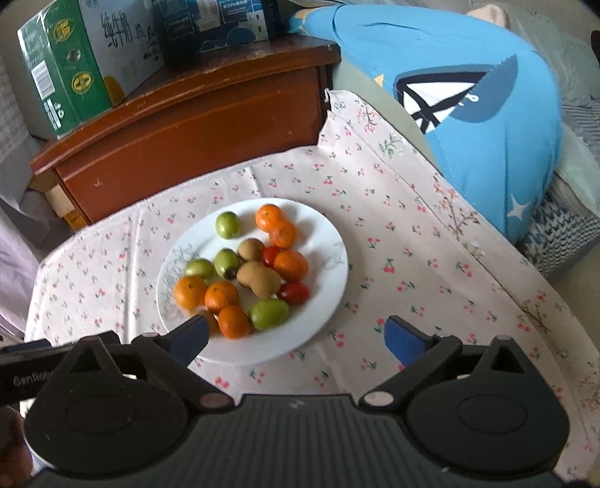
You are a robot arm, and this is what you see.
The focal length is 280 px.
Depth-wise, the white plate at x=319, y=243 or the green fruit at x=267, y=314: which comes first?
green fruit

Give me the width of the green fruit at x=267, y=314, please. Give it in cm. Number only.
3.5

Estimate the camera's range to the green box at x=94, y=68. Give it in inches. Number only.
8.8

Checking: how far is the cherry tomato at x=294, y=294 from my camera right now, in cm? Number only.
25.0

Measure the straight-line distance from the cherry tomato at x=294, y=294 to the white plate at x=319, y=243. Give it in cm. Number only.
7.1

